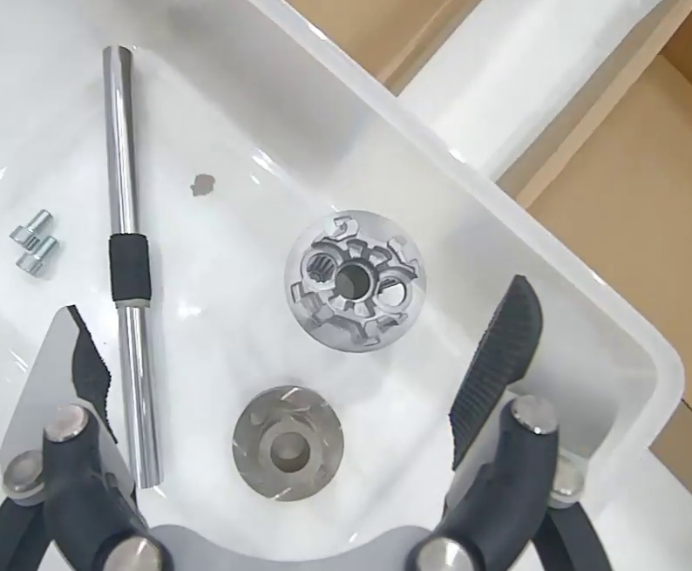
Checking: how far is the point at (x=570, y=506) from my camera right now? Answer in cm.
Around 8.6 cm
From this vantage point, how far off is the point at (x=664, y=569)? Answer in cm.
Around 25.7 cm
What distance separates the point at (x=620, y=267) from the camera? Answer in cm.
Around 26.7 cm
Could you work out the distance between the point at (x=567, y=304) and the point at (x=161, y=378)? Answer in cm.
Around 19.2 cm
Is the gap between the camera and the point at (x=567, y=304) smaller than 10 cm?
No
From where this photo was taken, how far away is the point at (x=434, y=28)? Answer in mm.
Around 183 mm
